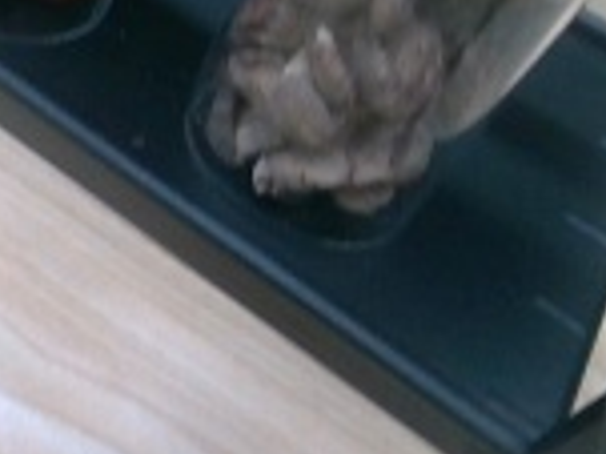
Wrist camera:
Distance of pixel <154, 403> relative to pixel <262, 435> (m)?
My estimate is 0.021 meters.
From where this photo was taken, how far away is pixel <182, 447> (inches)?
The depth is 5.9 inches.
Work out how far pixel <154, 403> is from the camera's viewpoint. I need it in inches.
Approximately 6.0 inches.
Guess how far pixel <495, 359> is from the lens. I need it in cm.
Pixel <495, 359> sits about 18.2 centimeters away.
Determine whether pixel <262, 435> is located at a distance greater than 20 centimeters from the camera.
no
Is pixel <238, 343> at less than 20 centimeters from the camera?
yes
